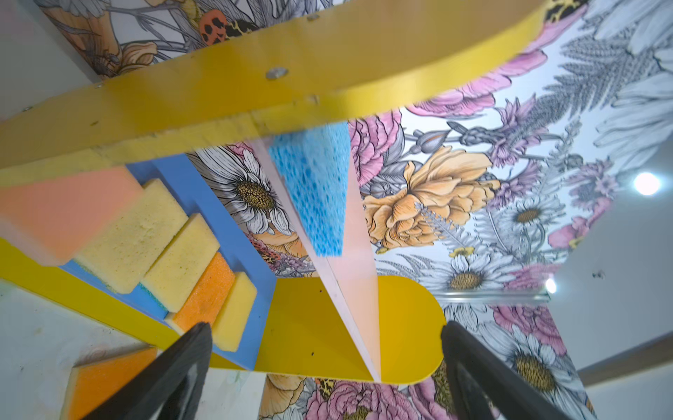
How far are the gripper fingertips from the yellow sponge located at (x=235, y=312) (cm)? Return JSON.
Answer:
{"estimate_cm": 38.9}
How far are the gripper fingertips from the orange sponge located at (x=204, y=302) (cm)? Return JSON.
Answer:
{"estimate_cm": 34.4}
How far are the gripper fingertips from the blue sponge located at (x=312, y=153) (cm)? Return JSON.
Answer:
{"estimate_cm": 7.4}
